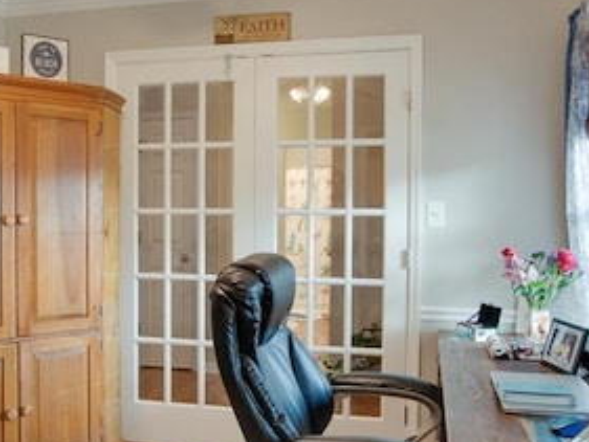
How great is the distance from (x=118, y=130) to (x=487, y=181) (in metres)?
1.88

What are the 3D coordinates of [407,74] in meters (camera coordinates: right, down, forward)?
(0.55, -0.71, 2.91)

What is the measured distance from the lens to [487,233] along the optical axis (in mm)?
2838

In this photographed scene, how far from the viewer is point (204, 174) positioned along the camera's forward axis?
3108 mm

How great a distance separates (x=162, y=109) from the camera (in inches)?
124

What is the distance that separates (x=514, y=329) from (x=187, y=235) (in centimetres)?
170

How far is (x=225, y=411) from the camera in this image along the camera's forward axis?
3068 mm

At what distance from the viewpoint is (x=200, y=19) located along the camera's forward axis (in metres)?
3.09

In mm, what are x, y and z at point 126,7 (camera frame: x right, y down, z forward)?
(-909, -1148, 3146)

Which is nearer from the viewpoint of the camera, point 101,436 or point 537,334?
point 537,334

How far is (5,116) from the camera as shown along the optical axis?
249 cm

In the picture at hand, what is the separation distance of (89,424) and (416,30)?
8.08 ft

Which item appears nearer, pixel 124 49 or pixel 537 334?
pixel 537 334

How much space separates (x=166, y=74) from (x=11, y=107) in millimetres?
874

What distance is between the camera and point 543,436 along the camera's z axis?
1.33 m

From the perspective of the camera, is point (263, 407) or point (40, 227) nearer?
point (263, 407)

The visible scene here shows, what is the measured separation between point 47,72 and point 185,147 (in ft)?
2.53

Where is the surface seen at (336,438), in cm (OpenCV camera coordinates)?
(9, 50, 133)

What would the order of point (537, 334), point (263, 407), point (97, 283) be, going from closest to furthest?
point (263, 407)
point (537, 334)
point (97, 283)

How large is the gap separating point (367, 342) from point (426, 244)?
575 mm

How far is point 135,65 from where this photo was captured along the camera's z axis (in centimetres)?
316

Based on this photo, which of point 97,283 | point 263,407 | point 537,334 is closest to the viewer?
point 263,407

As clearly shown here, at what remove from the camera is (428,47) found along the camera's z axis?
9.47 feet
